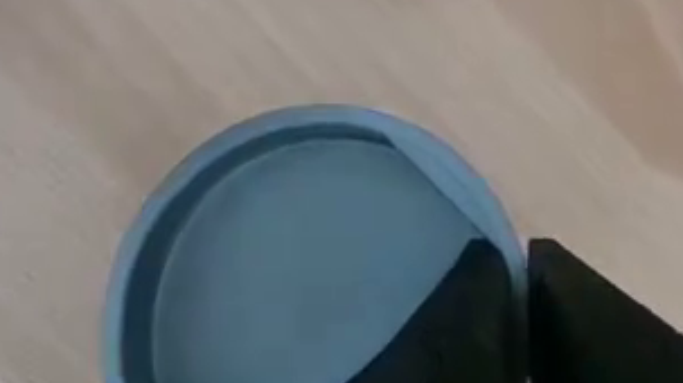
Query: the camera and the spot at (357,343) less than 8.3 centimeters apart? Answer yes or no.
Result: no
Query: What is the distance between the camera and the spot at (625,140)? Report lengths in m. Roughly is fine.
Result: Close to 0.18 meters.
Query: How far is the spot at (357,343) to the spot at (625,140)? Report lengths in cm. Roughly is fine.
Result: About 10 centimeters, straight-line.
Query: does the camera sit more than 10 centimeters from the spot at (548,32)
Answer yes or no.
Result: yes
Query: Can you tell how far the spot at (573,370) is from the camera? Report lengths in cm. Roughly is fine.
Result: Looks like 8 centimeters.
